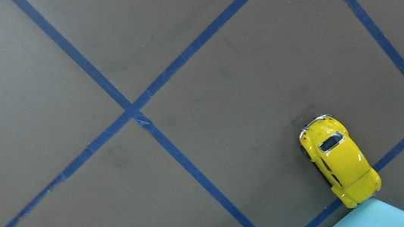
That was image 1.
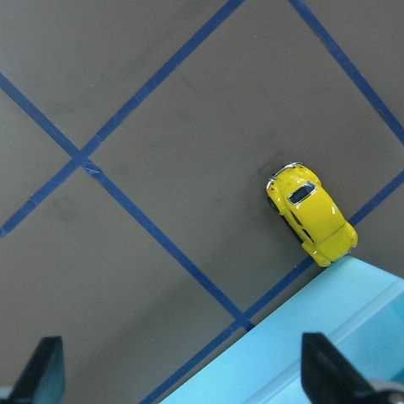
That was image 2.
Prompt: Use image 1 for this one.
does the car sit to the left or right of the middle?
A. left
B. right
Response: B

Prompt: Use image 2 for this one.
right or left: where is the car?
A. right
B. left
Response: A

